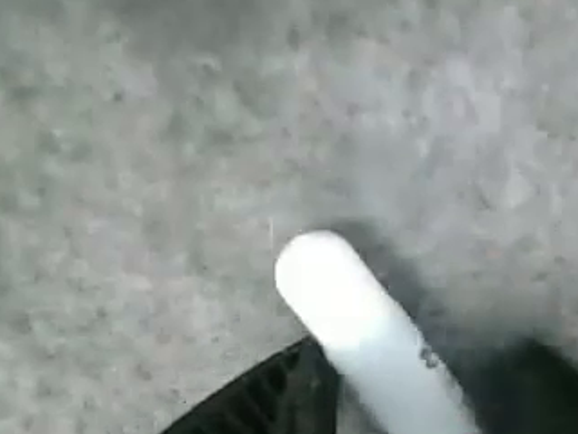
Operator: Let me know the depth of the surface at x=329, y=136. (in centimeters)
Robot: 10.6 centimeters.
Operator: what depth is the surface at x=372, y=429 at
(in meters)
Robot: 0.125 meters.
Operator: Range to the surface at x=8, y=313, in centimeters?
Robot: 12.0 centimeters.
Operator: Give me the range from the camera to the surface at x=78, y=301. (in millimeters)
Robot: 118 millimeters.
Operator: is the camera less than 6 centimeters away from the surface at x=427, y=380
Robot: No.
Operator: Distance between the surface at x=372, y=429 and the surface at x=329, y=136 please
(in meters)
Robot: 0.048 meters.
